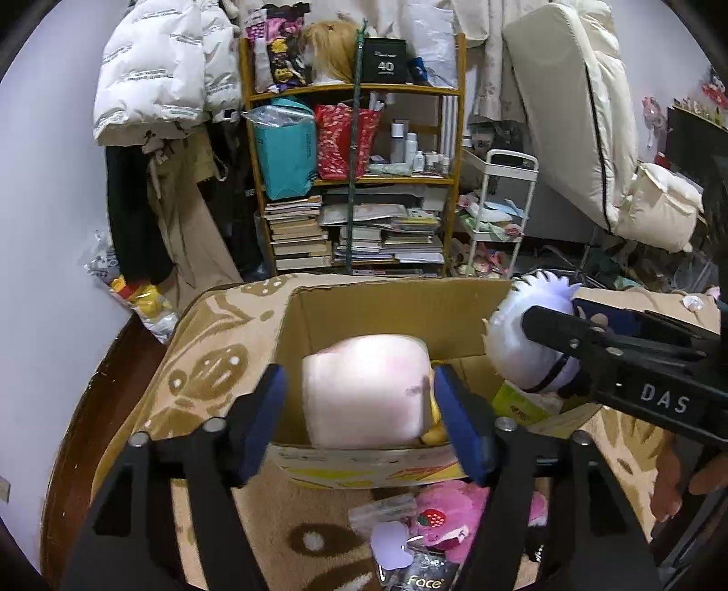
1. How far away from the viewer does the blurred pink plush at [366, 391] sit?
Somewhere near 128mm.
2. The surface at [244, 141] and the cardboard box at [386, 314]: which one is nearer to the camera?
Closer: the cardboard box at [386, 314]
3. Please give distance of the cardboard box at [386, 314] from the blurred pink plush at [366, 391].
About 133mm apart.
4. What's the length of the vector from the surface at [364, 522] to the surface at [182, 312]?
Approximately 970mm.
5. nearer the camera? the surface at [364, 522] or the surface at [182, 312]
The surface at [364, 522], it seems.
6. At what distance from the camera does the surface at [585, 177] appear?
Roughly 564mm from the viewpoint.
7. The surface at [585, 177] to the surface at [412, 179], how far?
About 575mm apart.
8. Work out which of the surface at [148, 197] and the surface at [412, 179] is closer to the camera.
Going with the surface at [148, 197].
